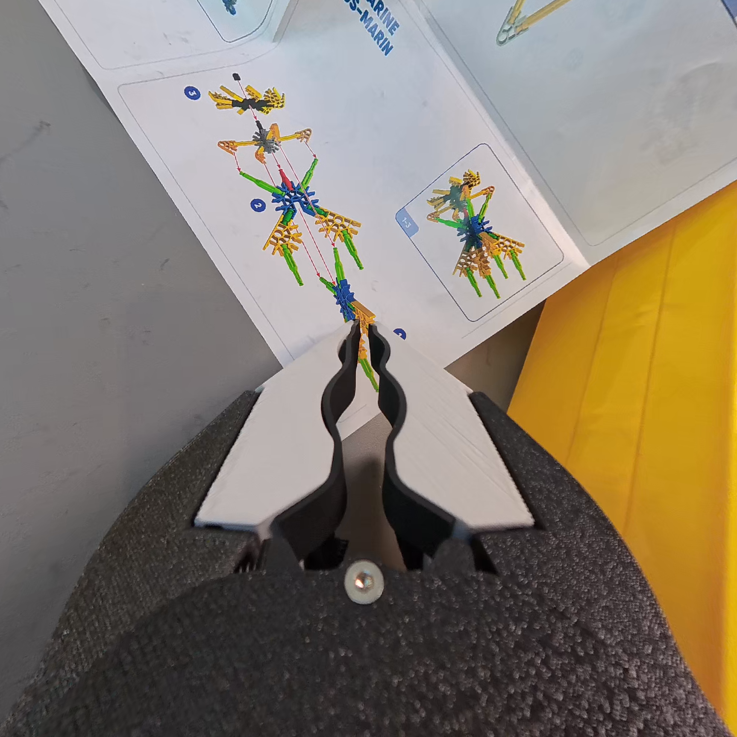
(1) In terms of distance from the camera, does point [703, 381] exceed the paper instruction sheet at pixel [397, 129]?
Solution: no
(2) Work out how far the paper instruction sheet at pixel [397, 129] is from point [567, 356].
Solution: 13.6 cm
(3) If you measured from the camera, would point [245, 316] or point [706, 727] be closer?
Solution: point [706, 727]
